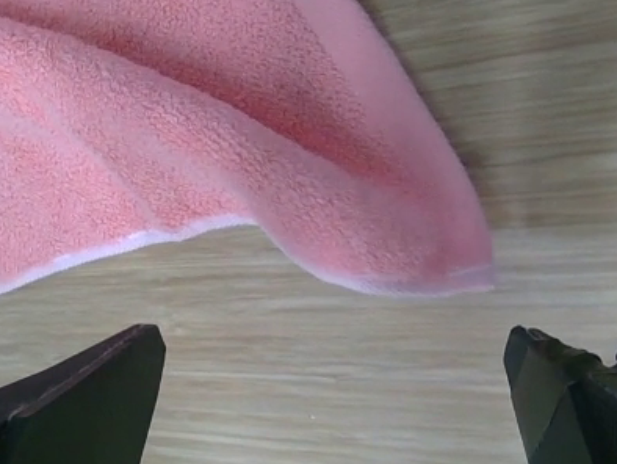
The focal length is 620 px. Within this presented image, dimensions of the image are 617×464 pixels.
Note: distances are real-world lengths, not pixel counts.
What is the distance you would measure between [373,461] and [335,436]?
0.02 meters

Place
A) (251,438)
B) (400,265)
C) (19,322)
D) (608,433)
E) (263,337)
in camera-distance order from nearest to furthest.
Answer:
1. (608,433)
2. (400,265)
3. (263,337)
4. (251,438)
5. (19,322)

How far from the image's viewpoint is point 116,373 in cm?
12.3

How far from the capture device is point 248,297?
8.79 inches

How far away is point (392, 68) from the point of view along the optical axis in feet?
0.55

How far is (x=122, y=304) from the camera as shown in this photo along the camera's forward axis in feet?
0.82

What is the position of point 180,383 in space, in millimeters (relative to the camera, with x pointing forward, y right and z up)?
(258, -54, -64)

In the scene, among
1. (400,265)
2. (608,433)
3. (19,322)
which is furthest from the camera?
(19,322)

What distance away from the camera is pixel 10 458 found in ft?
0.28

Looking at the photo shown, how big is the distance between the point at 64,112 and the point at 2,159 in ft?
0.21

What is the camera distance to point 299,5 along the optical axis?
0.17 meters

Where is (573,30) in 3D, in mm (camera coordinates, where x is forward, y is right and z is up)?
(146, 64, 48)

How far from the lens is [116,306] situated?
253mm

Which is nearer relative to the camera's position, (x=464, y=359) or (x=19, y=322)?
(x=464, y=359)

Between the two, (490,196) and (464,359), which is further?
(464,359)

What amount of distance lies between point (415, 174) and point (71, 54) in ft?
0.35

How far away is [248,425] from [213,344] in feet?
0.13

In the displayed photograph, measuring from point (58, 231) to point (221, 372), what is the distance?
0.274 feet

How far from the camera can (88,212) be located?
0.761 feet

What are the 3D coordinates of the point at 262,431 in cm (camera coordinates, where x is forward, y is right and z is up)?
(25.2, -1.9, -8.3)

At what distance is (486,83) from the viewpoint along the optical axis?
0.524 feet

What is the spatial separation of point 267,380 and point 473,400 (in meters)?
0.08

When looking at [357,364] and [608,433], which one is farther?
[357,364]
